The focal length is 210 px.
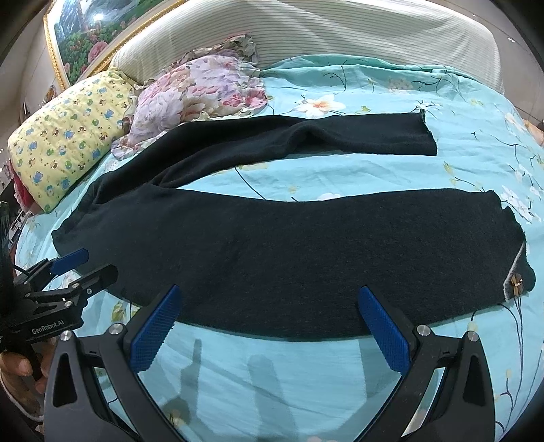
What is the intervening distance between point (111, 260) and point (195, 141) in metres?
0.221

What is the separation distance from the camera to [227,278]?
15.9 centimetres

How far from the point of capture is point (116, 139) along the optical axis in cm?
49.4

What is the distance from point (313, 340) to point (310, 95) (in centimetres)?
47.5

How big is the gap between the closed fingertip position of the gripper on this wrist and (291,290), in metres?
0.019

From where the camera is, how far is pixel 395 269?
0.119m

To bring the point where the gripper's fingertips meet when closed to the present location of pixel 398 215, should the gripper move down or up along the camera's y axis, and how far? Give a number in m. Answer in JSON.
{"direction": "up", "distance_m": 0.043}

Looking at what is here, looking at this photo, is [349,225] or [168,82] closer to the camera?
[349,225]

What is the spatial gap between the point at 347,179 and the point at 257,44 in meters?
0.496

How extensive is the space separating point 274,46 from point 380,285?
1.938ft

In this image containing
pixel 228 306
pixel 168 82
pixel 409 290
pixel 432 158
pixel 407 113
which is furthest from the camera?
pixel 168 82

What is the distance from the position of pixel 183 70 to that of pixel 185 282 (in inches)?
22.11

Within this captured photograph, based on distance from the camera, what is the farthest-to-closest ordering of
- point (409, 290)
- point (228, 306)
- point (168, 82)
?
1. point (168, 82)
2. point (228, 306)
3. point (409, 290)

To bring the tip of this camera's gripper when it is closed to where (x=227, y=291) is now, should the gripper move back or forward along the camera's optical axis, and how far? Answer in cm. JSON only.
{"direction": "forward", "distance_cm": 2.3}

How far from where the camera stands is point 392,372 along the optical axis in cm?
8.1

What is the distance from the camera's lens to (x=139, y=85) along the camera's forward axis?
50.6 centimetres

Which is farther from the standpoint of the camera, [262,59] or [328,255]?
[262,59]

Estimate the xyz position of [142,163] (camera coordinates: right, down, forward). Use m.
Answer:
(-0.219, -0.104, 0.301)

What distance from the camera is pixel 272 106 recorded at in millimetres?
404

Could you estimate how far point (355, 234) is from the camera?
14.8cm

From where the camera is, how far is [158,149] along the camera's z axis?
29.7 cm

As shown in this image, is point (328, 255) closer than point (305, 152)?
Yes

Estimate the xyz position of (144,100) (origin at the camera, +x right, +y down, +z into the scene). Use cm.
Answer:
(-37.7, -37.0, 46.2)

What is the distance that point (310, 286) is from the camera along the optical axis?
0.447ft

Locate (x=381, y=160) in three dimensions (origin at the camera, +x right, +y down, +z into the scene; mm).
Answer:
(123, -70, 199)

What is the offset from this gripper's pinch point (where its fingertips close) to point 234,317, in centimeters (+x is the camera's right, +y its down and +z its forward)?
(-2.7, 3.1, 1.0)

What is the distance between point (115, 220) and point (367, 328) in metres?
0.340
